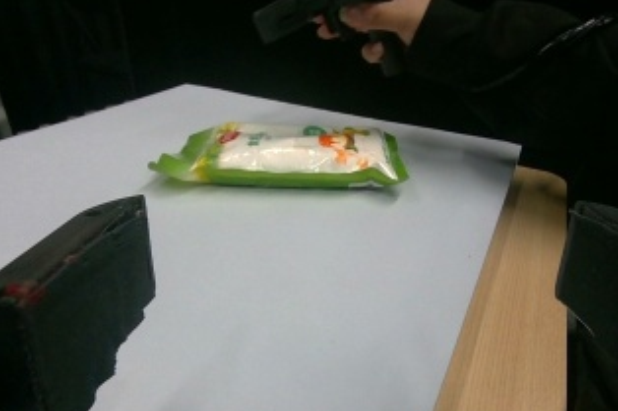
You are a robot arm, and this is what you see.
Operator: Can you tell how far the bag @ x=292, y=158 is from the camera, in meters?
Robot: about 0.375 m
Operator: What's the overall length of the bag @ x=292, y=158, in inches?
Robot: about 8.1 in
